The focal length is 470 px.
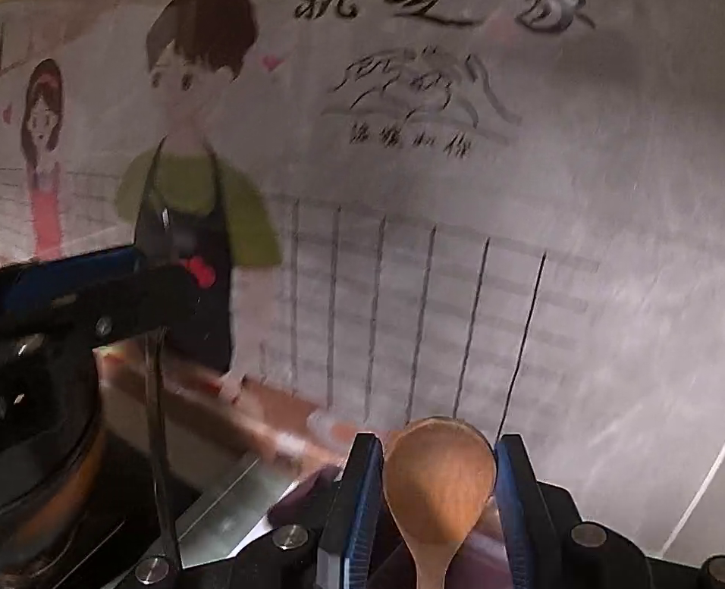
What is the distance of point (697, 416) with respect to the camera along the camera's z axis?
276mm

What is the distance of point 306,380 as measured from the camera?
45.1cm

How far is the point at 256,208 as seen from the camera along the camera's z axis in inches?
16.19

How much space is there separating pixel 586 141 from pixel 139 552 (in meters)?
0.526

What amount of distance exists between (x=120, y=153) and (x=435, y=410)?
46.0 centimetres

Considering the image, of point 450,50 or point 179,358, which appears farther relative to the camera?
point 179,358

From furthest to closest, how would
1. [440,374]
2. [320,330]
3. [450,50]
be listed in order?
[320,330]
[440,374]
[450,50]

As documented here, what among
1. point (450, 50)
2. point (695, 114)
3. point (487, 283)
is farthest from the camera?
point (487, 283)

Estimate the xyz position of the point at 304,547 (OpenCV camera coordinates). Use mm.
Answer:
(-12, 44, 73)

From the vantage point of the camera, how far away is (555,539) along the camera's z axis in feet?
0.231

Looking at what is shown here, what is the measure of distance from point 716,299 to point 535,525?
272 mm

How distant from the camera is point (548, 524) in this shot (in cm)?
7.5

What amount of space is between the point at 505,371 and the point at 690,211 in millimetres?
184

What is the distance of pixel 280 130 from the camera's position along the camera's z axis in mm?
373

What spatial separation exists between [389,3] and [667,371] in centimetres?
33.8

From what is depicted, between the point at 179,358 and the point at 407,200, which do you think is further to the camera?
the point at 179,358

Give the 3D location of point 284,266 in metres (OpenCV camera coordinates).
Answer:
(-0.071, -0.025, 0.417)

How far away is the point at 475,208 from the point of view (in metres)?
0.317

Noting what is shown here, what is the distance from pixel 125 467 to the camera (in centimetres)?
48.7

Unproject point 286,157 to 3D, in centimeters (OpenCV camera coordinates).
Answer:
(-6.6, -11.5, 37.9)

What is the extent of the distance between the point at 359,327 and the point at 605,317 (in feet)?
0.658

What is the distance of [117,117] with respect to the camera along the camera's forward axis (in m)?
0.477

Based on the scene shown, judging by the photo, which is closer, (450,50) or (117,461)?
(450,50)
